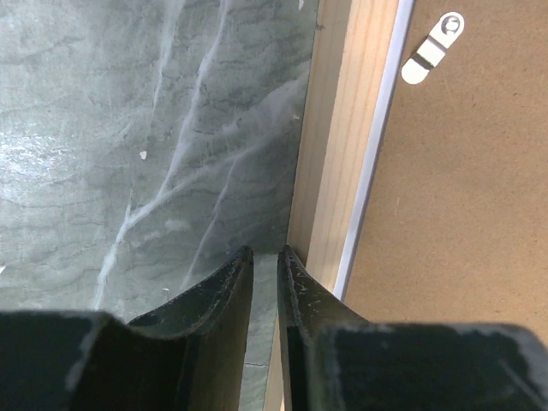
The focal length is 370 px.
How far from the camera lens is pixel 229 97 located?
117mm

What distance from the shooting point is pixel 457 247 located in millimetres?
169

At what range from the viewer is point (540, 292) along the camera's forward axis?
19.3 cm

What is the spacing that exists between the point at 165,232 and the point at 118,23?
0.226 ft

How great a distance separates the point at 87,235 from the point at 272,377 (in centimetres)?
12.4

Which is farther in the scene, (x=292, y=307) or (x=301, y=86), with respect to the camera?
(x=301, y=86)

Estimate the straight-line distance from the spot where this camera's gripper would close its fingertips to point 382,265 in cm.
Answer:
5.7

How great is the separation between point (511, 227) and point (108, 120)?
0.173 m

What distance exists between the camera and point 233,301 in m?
0.100

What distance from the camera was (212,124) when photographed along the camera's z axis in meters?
0.120

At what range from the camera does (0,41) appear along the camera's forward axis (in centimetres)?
9.3

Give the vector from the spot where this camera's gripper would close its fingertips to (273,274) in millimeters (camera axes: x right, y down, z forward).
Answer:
(4, 12, 13)

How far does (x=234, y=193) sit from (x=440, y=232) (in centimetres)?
9.5

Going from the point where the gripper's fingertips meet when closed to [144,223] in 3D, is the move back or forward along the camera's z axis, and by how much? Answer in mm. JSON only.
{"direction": "back", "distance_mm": 19}

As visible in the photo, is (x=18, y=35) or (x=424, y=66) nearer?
(x=18, y=35)

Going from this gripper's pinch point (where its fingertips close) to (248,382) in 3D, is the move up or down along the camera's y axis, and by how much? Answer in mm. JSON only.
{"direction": "down", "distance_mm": 76}

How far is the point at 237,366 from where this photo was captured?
119 mm

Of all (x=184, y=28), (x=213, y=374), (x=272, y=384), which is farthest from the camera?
(x=272, y=384)

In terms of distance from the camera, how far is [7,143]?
0.343 ft

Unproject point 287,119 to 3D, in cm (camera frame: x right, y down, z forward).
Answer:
(0.5, -3.0, 12.7)

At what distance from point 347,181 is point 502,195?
8.3cm

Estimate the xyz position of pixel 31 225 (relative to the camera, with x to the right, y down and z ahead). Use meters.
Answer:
(-0.078, 0.006, 0.118)

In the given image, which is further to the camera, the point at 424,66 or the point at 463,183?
the point at 463,183

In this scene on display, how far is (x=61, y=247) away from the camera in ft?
0.410

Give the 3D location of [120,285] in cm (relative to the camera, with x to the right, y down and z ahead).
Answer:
(-5.8, 3.0, 14.0)

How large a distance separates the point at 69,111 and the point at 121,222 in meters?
0.040

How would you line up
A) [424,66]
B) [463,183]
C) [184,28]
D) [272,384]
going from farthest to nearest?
[272,384] > [463,183] > [424,66] > [184,28]
